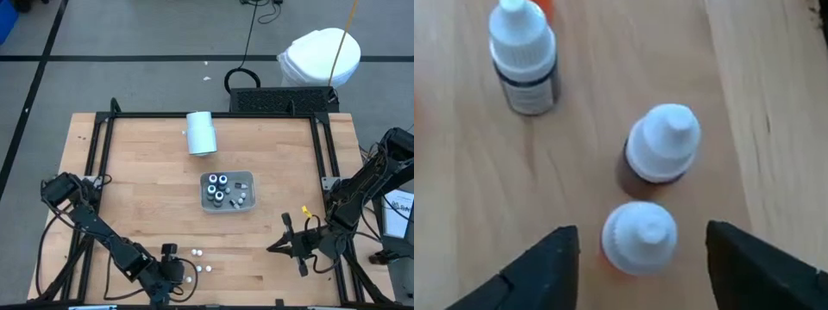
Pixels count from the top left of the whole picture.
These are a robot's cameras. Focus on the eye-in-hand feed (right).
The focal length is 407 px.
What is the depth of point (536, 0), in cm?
13.5
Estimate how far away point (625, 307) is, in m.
0.13
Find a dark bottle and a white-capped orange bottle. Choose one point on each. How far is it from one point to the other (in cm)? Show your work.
Dark bottle: at (661, 145), depth ~ 9.5 cm
White-capped orange bottle: at (638, 237), depth ~ 11.1 cm
Gap across the image ~ 2.5 cm
Depth gap = 11.1 - 9.5 = 1.6 cm
Straight-line distance = sqrt(gap across the image**2 + depth gap**2) = sqrt(2.5**2 + 1.6**2) = 3.0 cm
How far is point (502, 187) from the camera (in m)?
0.13
